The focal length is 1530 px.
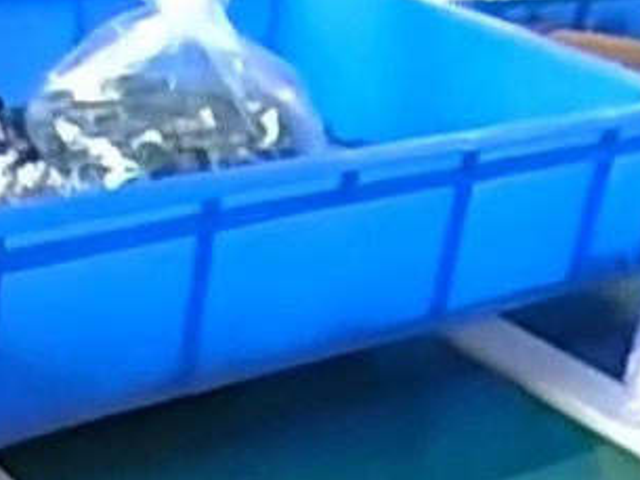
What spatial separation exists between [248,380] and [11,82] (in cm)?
40.9

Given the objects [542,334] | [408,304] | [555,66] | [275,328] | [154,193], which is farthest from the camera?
[555,66]

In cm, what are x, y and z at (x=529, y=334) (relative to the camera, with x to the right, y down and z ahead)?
(12.4, 5.6, 92.1)

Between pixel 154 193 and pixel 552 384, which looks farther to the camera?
pixel 552 384

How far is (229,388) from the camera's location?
794mm

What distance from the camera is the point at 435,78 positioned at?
1195 millimetres

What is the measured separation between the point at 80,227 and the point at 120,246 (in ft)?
0.08

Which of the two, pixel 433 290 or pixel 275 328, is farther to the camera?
pixel 433 290

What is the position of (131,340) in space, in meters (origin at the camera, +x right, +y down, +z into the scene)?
(-0.090, 0.048, 0.722)

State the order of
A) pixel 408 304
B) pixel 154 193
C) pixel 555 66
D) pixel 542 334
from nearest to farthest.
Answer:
pixel 154 193, pixel 408 304, pixel 542 334, pixel 555 66

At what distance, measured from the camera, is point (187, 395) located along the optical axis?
2.521 ft

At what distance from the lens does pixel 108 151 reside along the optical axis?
931 millimetres

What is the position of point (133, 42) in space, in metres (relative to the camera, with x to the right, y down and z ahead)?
(-0.123, -0.130, 1.002)

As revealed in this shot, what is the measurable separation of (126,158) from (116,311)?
0.24 metres

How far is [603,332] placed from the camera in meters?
0.96

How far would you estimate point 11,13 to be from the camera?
1.08 m

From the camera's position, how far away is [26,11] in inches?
42.72

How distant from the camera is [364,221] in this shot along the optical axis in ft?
2.61

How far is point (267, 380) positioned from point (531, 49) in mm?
481

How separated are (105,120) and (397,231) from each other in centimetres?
22.7

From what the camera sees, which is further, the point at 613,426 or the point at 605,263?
the point at 605,263

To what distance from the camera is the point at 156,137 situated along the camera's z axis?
93.1cm

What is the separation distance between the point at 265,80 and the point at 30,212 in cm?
39.3
